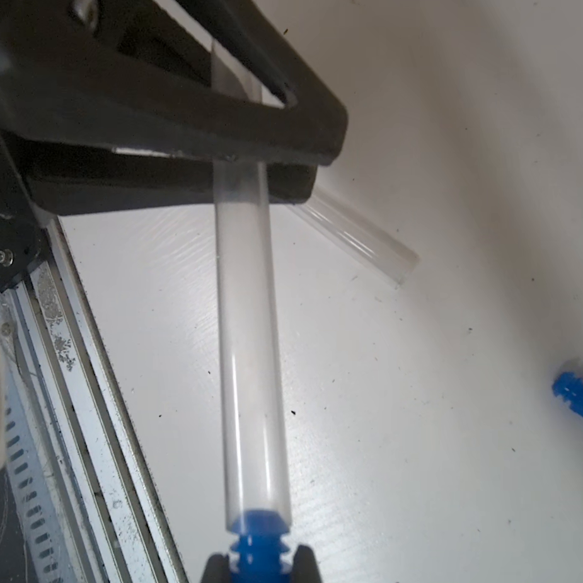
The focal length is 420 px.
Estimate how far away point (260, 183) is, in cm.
11.6
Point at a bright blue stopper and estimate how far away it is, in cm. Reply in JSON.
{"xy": [257, 571], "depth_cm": 8.6}
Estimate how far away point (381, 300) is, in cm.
23.6
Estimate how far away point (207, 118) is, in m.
0.099
